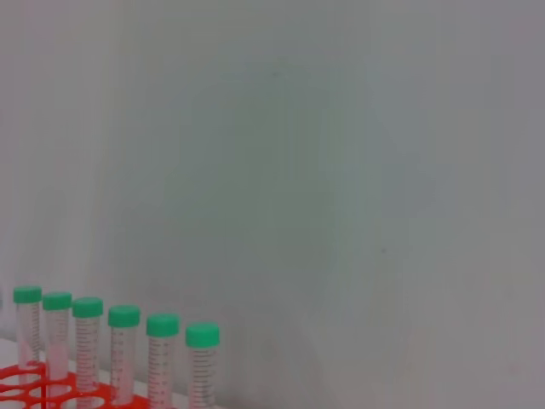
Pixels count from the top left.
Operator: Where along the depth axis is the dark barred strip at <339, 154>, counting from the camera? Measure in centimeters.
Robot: not in the image
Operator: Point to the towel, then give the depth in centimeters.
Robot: not found
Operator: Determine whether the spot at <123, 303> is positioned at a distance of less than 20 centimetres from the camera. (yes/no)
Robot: no
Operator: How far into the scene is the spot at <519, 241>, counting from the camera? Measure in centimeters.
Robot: 36
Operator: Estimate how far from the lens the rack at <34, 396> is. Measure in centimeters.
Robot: 35
